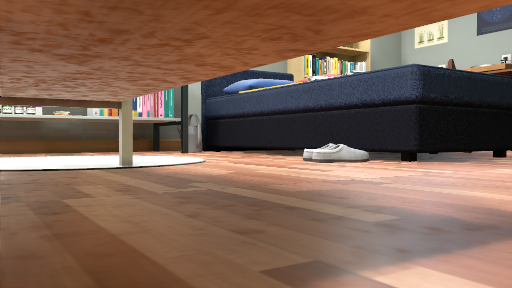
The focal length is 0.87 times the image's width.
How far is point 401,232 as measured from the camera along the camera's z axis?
1.625ft

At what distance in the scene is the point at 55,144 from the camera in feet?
10.74

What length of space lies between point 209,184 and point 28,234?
55.0cm

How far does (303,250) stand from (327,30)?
0.29 m

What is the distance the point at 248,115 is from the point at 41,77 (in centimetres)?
209.2

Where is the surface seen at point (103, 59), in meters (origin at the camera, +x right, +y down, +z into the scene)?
(-0.265, -0.147, 0.778)

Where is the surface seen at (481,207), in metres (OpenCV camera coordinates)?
(0.339, 0.095, 0.674)

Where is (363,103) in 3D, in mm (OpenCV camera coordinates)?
(516, -194, 2149)

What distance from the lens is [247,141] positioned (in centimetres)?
305.3

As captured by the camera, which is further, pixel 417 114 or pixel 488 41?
pixel 488 41

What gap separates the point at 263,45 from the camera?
26.12 inches

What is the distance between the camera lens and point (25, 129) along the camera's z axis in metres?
3.18

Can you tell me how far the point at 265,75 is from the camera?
3.92 metres

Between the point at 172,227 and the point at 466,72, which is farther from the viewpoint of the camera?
the point at 466,72

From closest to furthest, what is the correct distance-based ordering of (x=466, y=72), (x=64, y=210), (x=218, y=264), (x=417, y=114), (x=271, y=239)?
(x=218, y=264), (x=271, y=239), (x=64, y=210), (x=417, y=114), (x=466, y=72)

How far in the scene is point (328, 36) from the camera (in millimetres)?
606

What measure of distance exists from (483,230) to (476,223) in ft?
0.14

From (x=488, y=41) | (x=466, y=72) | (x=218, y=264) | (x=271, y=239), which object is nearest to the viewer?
(x=218, y=264)

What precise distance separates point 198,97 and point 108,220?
338.5cm

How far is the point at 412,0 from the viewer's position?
448 mm

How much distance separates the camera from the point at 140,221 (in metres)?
0.56

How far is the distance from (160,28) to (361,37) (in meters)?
0.27

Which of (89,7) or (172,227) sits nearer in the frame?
(89,7)
